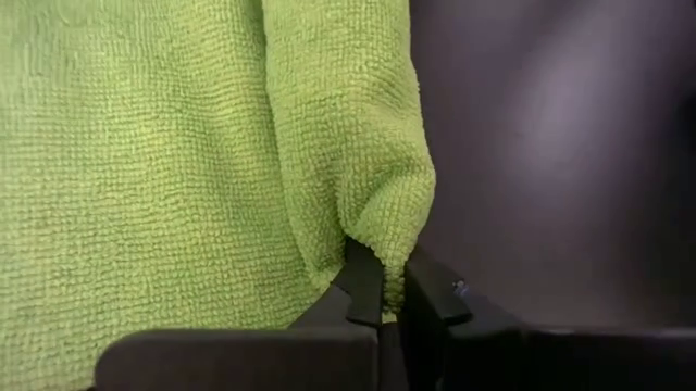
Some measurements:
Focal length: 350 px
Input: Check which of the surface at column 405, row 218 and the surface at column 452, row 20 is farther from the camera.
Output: surface at column 452, row 20
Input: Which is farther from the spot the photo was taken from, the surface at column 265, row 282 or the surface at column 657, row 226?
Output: surface at column 657, row 226
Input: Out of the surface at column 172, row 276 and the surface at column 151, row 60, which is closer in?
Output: surface at column 172, row 276
